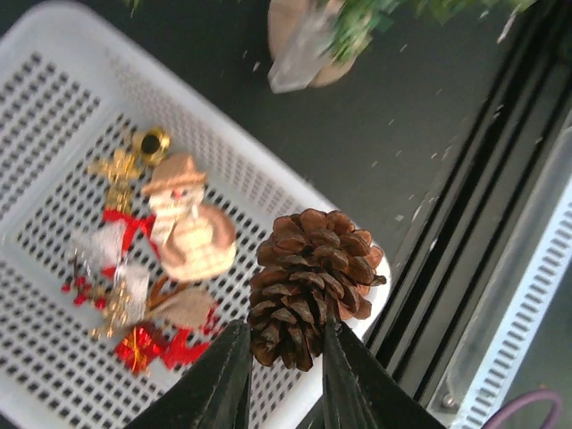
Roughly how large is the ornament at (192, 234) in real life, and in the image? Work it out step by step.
Real size ≈ 12.1 cm
Opposite edges: (158, 167), (213, 275)
Size in the image = √((213 − 158)² + (275 − 167)²) = 121 px
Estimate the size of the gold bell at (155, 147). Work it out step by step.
Real size ≈ 3.6 cm
Opposite edges: (139, 131), (165, 157)
Size in the image = √((165 − 139)² + (157 − 131)²) = 37 px
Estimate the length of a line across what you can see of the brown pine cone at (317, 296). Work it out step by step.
Real size ≈ 4.3 cm
Opposite edges: (313, 355), (323, 213)
Size in the image = √((323 − 313)² + (355 − 213)²) = 142 px
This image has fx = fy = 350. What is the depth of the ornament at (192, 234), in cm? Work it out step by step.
Depth = focal length × real size ÷ size in the image = 350 × 12.1 ÷ 121 = 35.0 cm
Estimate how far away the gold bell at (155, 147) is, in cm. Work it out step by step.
Depth = focal length × real size ÷ size in the image = 350 × 3.6 ÷ 37 = 34.1 cm
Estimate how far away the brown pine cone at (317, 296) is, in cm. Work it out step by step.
Depth = focal length × real size ÷ size in the image = 350 × 4.3 ÷ 142 = 10.6 cm
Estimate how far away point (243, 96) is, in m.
0.369
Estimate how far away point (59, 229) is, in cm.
35.6
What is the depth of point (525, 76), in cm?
38.3
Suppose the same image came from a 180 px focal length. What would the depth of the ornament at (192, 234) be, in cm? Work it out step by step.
Depth = focal length × real size ÷ size in the image = 180 × 12.1 ÷ 121 = 18.0 cm
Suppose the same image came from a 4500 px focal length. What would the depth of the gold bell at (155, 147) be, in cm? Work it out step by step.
Depth = focal length × real size ÷ size in the image = 4500 × 3.6 ÷ 37 = 437.8 cm
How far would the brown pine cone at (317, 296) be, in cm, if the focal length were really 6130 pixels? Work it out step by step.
Depth = focal length × real size ÷ size in the image = 6130 × 4.3 ÷ 142 = 185.6 cm
